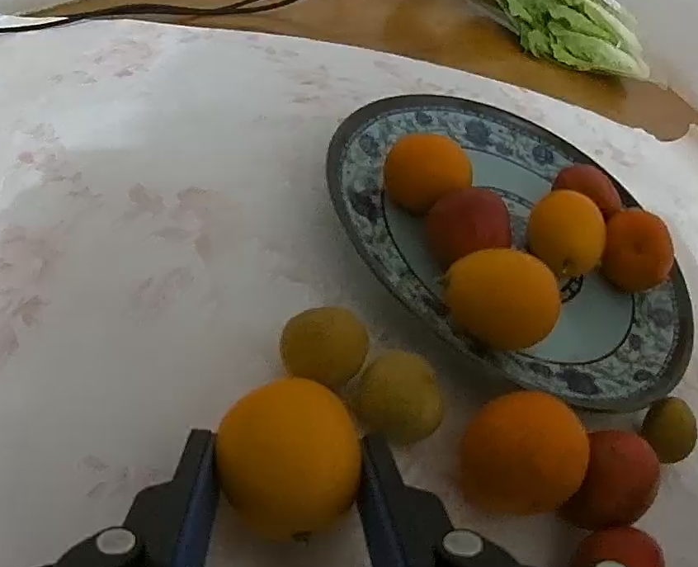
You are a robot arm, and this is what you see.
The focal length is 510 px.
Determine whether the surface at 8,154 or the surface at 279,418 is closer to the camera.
The surface at 279,418.
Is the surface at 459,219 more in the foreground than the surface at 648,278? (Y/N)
Y.
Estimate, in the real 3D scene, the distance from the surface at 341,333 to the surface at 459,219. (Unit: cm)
Approximately 6.1cm.
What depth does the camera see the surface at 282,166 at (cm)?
Approximately 20.8cm.
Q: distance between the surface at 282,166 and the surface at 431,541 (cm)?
Approximately 16.5cm.
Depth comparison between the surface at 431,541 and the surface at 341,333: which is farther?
The surface at 341,333.
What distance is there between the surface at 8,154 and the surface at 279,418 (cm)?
Approximately 17.3cm.
